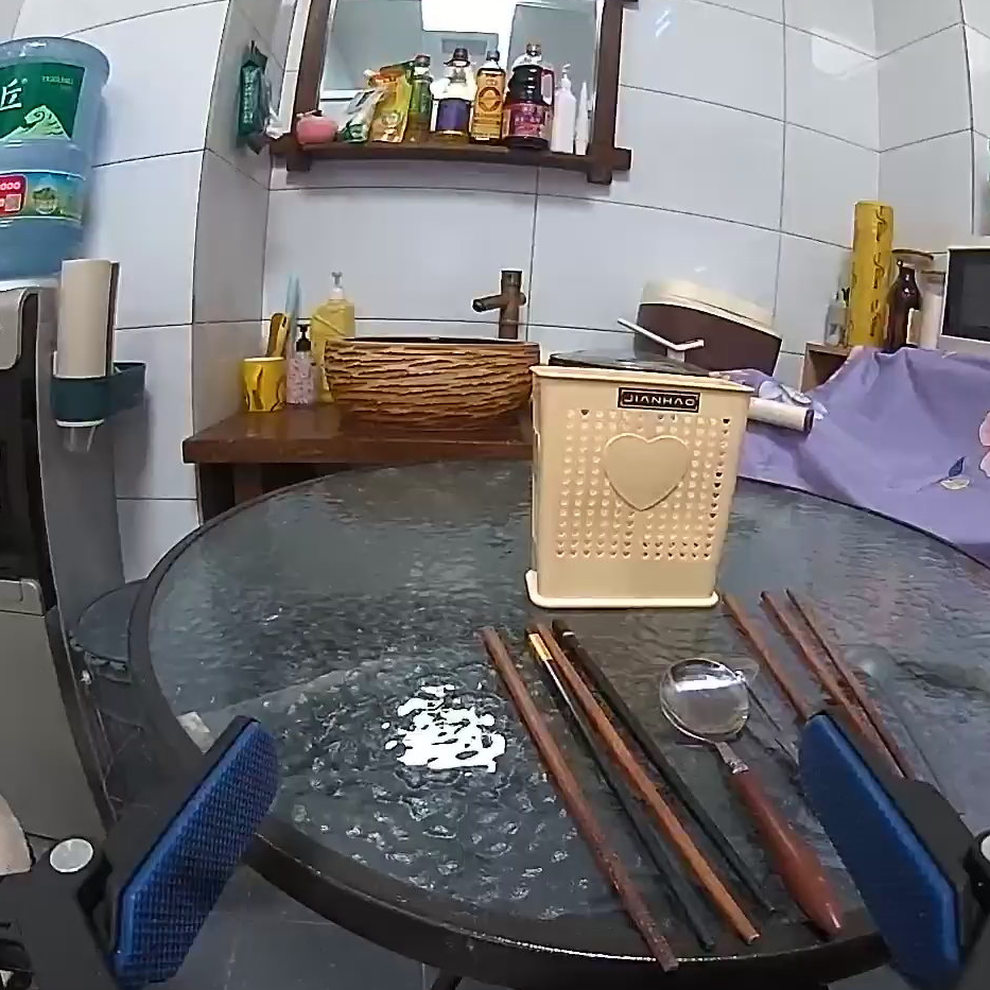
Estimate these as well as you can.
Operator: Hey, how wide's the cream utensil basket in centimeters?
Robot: 13.5
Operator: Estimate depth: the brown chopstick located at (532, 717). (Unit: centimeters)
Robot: 30.5
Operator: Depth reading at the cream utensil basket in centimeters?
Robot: 40.7
